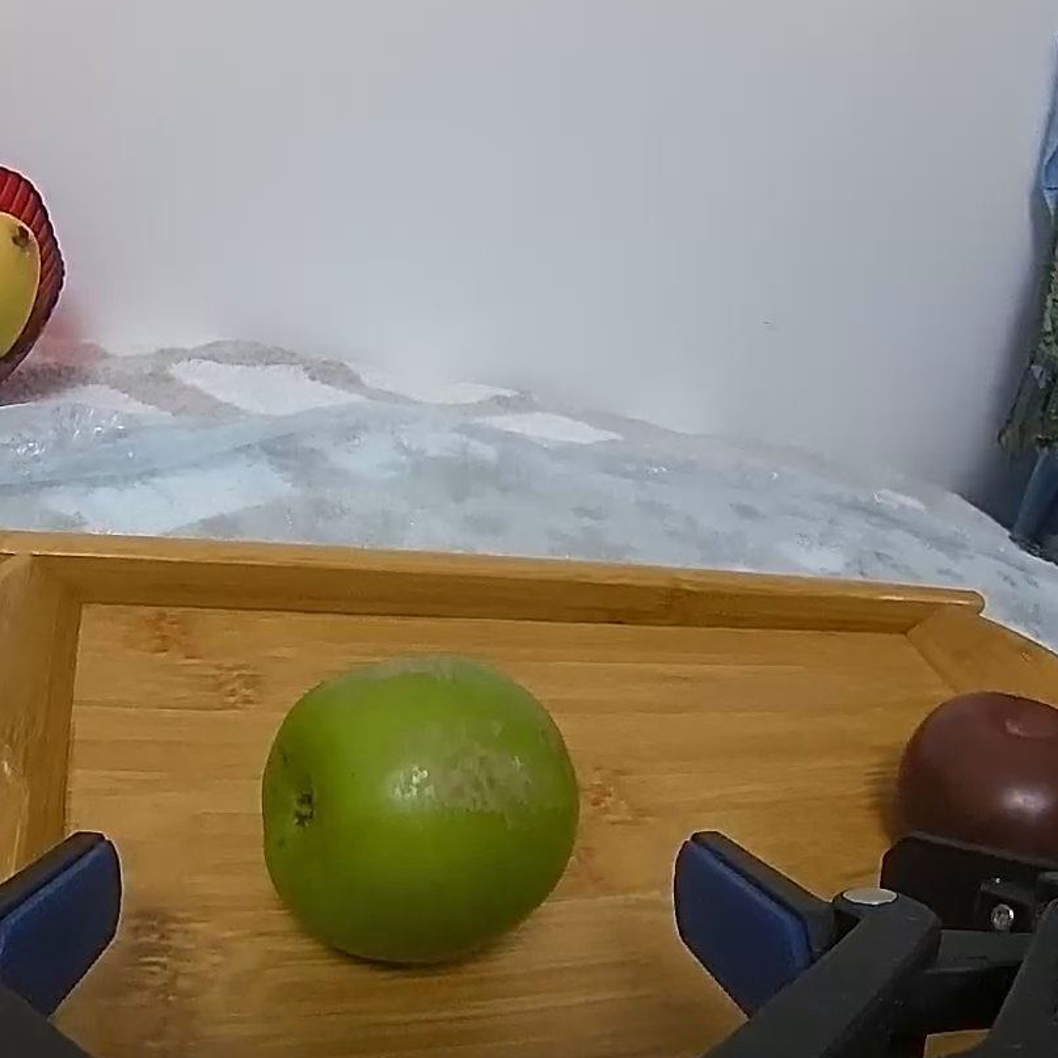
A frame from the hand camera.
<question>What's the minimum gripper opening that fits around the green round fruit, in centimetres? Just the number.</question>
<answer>5.8</answer>
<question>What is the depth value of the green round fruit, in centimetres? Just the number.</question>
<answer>16.3</answer>
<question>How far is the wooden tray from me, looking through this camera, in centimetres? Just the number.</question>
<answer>24.2</answer>
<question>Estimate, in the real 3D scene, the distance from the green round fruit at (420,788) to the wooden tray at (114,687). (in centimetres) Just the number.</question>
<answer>11.0</answer>
